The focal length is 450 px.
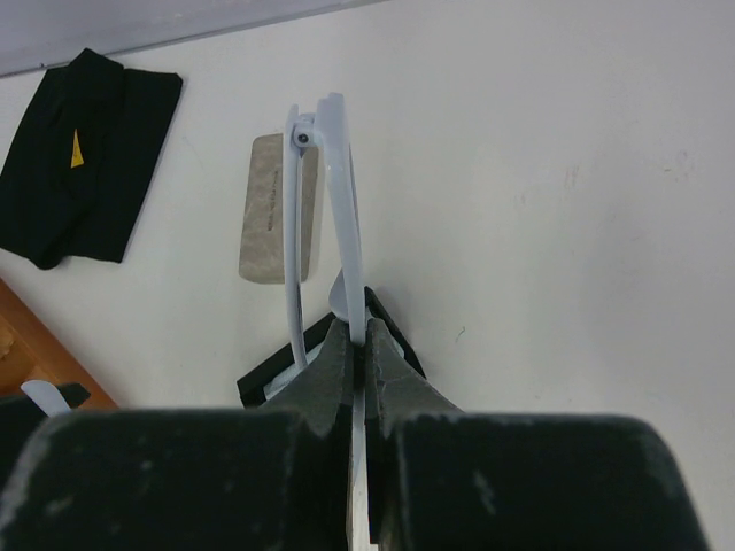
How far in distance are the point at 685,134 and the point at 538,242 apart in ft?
0.526

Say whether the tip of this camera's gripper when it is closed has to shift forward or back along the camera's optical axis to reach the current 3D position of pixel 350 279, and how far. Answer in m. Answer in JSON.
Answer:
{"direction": "back", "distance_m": 0.044}

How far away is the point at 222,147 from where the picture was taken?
21.33 inches

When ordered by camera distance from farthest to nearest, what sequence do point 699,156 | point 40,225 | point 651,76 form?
point 40,225 → point 651,76 → point 699,156

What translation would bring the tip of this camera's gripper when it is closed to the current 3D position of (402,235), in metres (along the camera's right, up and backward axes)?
(0.037, 0.058, -0.300)

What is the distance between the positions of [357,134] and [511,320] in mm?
257

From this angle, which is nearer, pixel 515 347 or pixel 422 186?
pixel 515 347

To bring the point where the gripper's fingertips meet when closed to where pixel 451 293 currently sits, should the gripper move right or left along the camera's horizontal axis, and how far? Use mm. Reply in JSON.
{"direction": "right", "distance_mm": 81}

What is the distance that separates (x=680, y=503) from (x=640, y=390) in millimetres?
394

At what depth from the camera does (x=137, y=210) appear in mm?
550

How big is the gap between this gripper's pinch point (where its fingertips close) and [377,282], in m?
0.297

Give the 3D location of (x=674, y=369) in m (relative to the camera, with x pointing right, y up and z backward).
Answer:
(0.248, -0.074, -0.357)

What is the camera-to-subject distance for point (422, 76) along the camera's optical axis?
19.16 inches

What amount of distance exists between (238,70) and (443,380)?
452mm

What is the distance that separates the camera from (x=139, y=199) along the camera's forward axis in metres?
0.552

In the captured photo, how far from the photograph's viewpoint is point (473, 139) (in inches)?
17.83

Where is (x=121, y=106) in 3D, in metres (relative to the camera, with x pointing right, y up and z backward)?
(-0.323, 0.224, -0.583)

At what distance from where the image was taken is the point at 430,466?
1.25 inches

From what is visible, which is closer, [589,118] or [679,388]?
[679,388]

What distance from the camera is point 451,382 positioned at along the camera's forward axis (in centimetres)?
40.4

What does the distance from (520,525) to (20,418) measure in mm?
278

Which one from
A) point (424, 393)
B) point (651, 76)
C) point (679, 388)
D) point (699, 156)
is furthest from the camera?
point (651, 76)

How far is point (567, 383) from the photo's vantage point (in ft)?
1.237

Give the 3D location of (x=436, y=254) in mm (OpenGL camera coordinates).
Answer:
(67, 22, -436)

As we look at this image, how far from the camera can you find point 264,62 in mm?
554

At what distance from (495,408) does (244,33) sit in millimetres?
540

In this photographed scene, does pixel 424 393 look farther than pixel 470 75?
No
